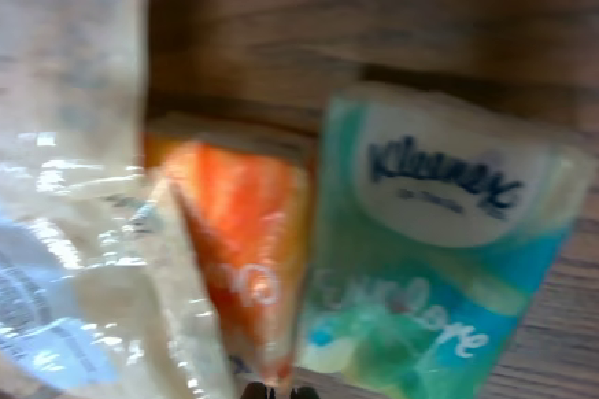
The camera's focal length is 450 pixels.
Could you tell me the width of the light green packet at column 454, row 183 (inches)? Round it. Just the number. 2
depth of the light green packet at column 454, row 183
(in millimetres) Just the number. 85
